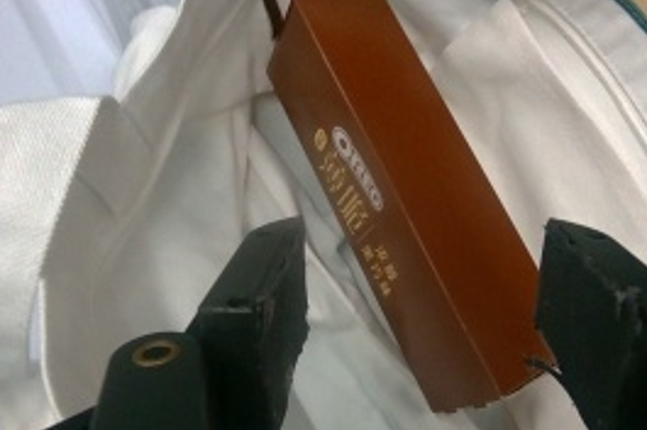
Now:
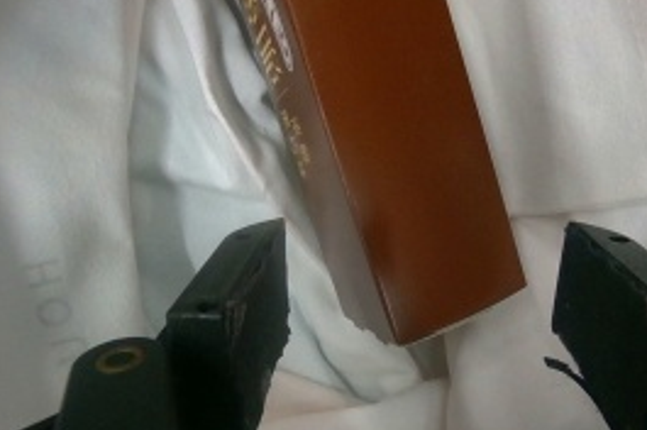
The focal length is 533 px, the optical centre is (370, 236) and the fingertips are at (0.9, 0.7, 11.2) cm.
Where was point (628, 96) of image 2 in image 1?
[607, 204]
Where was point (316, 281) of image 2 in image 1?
[400, 388]
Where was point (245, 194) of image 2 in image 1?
[334, 323]
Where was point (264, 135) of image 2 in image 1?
[346, 278]
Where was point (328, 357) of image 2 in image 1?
out of view
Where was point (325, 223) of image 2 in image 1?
[406, 326]
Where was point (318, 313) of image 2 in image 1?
[406, 417]
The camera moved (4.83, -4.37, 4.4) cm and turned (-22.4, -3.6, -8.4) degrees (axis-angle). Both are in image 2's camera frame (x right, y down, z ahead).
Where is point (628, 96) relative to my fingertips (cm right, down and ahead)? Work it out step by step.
Match in image 1: (607, 204)
Lens distortion: small
With the camera's turn undone = (607, 204) rotated by (22.4, 3.6, 8.4) degrees = (693, 19)
Shift in y = 19 - 96 = -77 px
Pixels from centre = 19 - 236 = -217 px
Depth = (focal length * move down - pixels from centre * move ahead) / shift = (533 * (-4.37) - (-217) * 4.4) / (-77) = (-2329.21 - (-954.8)) / (-77) = -1374.41 / (-77) = 17.8 cm
Right of the camera = (x - centre x) * depth / focal length = (628 - 370) * 17.8 / 533 = 8.6 cm
Down from the camera = (y - centre y) * depth / focal length = (96 - 236) * 17.8 / 533 = -4.7 cm
Offset = (right, down, depth) - fingertips = (8.6, -4.7, 17.8) - (0.9, 0.7, 11.2) = (7.7, -5.4, 6.6) cm
If I closed now, would that point be between the fingertips? no
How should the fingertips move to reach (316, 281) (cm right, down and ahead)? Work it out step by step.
Match in image 1: (400, 388)
Lens distortion: small
With the camera's turn undone = (400, 388) rotated by (22.4, 3.6, 8.4) degrees = (426, 181)
Shift in x = 426 - 316 = 110 px
Pixels from centre = 426 - 370 = 56 px
Depth = (focal length * move right - pixels from centre * move ahead) / shift = (533 * 4.83 - 56 * 4.4) / 110 = (2574.39 - 246.4) / 110 = 2327.99 / 110 = 21.2 cm
Right of the camera = (x - centre x) * depth / focal length = (316 - 370) * 21.2 / 533 = -2.1 cm
Down from the camera = (y - centre y) * depth / focal length = (281 - 236) * 21.2 / 533 = 1.8 cm
Offset = (right, down, depth) - fingertips = (-2.1, 1.8, 21.2) - (0.9, 0.7, 11.2) = (-3.0, 1.1, 10.0) cm
If I closed now, would that point be between the fingertips? no
